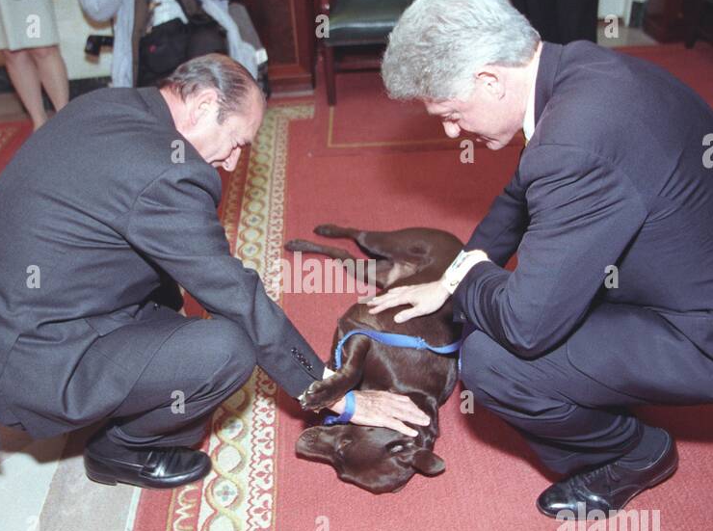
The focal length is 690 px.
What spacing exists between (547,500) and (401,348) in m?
0.56

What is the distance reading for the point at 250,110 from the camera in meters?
1.62

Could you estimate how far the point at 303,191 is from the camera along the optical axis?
3.43 meters

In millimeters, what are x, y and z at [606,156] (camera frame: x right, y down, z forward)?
(464, -199, 1339)

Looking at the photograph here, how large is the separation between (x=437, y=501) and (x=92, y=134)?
4.19 feet

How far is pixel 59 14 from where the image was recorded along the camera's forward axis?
4520 millimetres

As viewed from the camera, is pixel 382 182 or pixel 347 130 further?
pixel 347 130

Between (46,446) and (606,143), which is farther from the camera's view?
(46,446)

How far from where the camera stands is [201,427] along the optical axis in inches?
74.3

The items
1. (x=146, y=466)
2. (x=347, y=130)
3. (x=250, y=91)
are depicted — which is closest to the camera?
(x=250, y=91)

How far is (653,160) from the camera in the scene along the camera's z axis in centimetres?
137

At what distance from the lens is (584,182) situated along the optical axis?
134 cm

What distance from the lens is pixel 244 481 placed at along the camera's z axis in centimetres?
195

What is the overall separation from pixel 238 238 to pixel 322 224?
0.38 meters

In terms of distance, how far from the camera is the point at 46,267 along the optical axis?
151 centimetres

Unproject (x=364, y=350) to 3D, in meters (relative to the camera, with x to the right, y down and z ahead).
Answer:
(0.02, 0.23, 1.87)

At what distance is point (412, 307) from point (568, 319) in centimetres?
53

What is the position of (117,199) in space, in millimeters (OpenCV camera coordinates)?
(-509, -139, 1461)

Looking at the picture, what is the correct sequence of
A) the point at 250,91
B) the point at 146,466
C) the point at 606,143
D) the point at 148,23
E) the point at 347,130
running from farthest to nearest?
the point at 347,130, the point at 148,23, the point at 146,466, the point at 250,91, the point at 606,143

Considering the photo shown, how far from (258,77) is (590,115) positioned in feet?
9.04

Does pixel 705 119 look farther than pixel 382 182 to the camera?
No

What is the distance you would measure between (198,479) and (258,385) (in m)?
0.43

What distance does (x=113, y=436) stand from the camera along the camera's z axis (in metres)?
1.87
